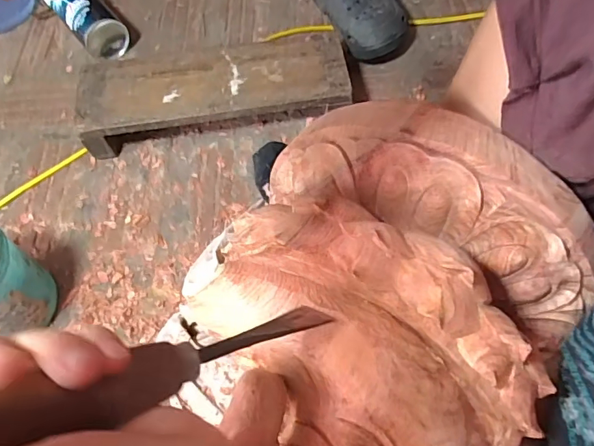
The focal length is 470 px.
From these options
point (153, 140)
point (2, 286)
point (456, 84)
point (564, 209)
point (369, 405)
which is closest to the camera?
point (369, 405)

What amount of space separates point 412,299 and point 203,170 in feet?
1.300

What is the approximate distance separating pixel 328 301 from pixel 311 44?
42.6cm

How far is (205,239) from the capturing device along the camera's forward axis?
547mm

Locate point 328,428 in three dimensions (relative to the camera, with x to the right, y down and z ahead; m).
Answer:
(0.015, 0.101, 0.232)

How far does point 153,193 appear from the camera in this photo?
0.572 metres

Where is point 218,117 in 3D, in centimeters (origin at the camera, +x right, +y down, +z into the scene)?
(-9.4, -12.6, 56.2)

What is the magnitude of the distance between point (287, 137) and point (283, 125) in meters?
0.019

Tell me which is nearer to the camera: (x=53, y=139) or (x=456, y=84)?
(x=456, y=84)

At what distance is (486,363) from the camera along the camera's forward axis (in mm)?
246

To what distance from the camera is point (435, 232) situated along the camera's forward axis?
0.287 m

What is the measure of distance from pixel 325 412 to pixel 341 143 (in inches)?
6.54

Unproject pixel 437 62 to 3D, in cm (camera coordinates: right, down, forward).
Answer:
(19.3, -22.2, 66.3)

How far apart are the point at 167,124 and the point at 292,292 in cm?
35.8

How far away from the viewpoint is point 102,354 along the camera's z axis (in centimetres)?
15.1

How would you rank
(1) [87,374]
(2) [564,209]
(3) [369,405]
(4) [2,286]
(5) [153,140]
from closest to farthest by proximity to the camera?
1. (1) [87,374]
2. (3) [369,405]
3. (2) [564,209]
4. (4) [2,286]
5. (5) [153,140]

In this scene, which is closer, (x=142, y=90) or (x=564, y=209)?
(x=564, y=209)

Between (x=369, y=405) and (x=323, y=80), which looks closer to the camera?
(x=369, y=405)

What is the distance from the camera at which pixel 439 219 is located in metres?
0.284

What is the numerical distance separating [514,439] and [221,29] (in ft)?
2.041

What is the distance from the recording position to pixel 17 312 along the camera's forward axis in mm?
445

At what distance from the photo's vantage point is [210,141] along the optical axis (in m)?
0.606

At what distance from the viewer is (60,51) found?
66.3cm
